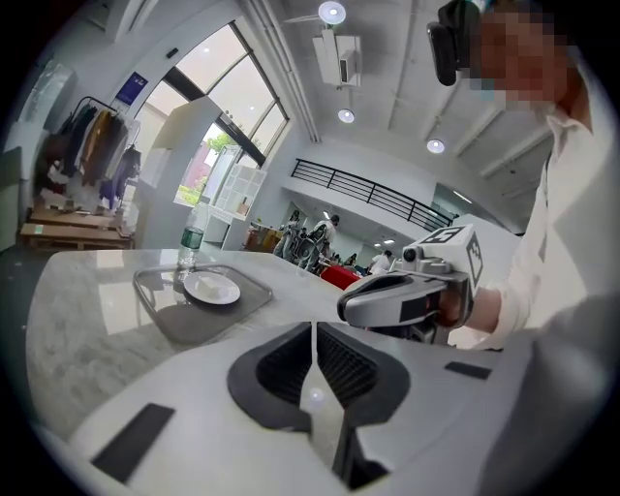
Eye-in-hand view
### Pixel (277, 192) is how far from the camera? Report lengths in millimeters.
5069mm

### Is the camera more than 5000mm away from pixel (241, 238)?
nope

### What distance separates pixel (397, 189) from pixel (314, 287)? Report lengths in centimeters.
529.8cm

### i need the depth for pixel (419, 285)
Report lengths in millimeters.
122mm

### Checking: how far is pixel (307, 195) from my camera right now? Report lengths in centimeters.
508.1cm

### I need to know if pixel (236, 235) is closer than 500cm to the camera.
yep

